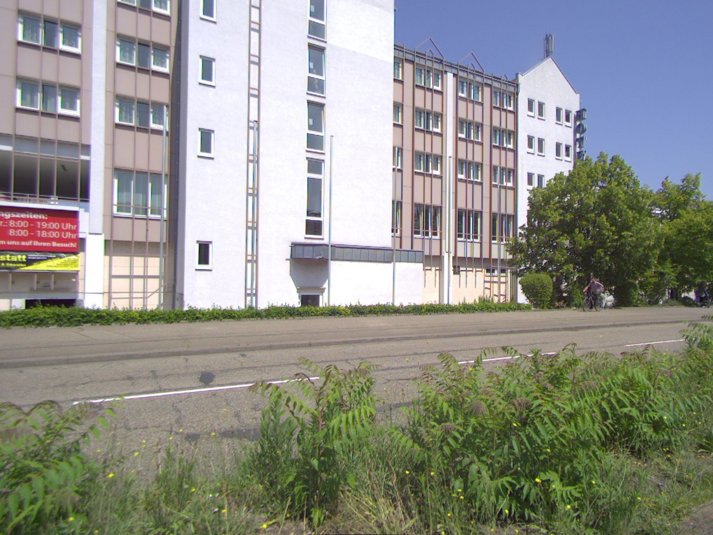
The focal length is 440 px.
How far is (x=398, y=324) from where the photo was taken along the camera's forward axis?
1405cm

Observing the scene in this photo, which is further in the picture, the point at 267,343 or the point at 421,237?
the point at 421,237

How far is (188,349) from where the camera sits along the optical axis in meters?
9.63

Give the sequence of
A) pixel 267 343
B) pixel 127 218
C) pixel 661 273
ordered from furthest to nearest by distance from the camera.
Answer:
pixel 661 273, pixel 127 218, pixel 267 343

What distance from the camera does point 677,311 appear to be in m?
22.8

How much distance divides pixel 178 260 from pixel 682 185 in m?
32.2

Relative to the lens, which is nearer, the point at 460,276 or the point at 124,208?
the point at 124,208

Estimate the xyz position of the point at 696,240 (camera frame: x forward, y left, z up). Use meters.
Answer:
(30.06, -23.61, 1.76)

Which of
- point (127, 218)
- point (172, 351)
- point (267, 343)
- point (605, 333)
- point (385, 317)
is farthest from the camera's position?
point (127, 218)

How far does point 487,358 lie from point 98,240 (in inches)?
779

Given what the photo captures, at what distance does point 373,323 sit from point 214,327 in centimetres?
492

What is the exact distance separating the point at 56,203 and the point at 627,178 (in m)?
30.3

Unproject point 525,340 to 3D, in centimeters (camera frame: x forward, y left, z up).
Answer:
(1178, -459, -191)

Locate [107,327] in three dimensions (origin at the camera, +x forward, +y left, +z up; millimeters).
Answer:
(11792, 6620, -1537)

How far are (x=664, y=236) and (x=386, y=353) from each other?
1082 inches

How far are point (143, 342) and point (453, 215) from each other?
25.4m

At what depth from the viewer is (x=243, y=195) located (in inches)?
839

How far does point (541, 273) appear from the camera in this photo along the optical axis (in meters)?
23.1

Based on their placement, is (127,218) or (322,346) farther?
(127,218)

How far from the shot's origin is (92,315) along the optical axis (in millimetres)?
13137

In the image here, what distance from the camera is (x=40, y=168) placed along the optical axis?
24.5 metres

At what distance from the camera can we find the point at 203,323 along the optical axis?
13.1 metres

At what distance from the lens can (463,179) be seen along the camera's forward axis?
105ft
